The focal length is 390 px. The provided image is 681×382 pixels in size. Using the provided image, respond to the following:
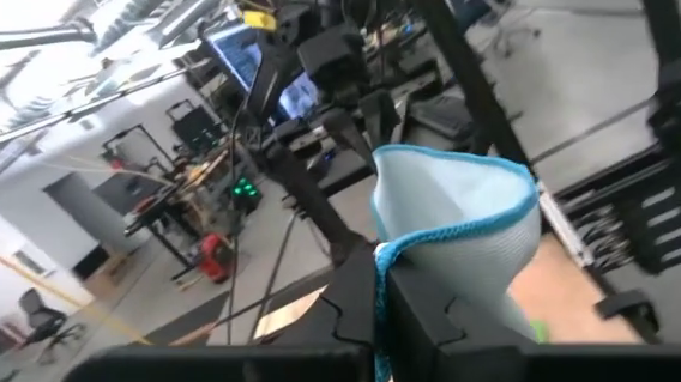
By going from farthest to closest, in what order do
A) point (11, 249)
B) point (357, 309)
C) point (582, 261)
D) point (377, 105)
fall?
1. point (11, 249)
2. point (582, 261)
3. point (377, 105)
4. point (357, 309)

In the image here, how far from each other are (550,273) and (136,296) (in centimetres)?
573.1

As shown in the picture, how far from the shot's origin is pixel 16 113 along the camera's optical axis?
15.848ft

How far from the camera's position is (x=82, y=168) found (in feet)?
17.696

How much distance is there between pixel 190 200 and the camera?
15.613 feet

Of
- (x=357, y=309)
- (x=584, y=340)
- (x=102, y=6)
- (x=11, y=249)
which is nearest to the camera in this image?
(x=357, y=309)

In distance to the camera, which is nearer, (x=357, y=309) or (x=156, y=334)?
(x=357, y=309)

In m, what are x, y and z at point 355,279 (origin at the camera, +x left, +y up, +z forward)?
(-0.003, -0.019, 0.082)

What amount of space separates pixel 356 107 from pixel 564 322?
446 millimetres

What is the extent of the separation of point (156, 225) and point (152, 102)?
2066 mm

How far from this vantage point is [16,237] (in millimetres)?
5120

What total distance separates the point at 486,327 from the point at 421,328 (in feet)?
0.034

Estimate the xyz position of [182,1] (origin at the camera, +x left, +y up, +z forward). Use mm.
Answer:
(1997, 2396, 4932)

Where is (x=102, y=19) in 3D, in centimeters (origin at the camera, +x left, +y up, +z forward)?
(274.8, 197.7, 448.1)

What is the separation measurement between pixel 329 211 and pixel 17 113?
585.9cm

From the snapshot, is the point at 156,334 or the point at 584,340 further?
the point at 156,334

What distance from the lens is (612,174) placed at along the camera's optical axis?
0.718 m

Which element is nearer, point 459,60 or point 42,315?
point 459,60

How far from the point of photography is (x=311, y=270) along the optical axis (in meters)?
3.084

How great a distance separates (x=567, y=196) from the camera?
0.738 metres

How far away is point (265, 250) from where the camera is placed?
3989mm

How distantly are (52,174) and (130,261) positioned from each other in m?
1.594

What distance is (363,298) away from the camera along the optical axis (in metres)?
0.073
